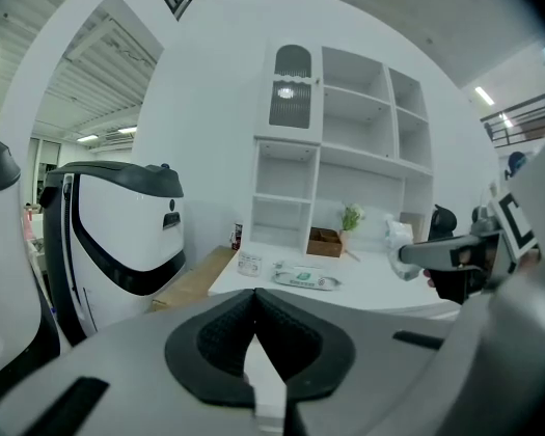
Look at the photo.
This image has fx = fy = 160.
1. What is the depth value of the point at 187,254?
I'd say 93.2 cm.
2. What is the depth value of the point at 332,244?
I'd say 73.7 cm.
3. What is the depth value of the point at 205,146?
I'd say 87.1 cm.
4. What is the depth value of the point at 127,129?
I'd say 215.1 cm.
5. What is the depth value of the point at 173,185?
I'd say 61.2 cm.
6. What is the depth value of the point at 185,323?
I'd say 5.9 cm.
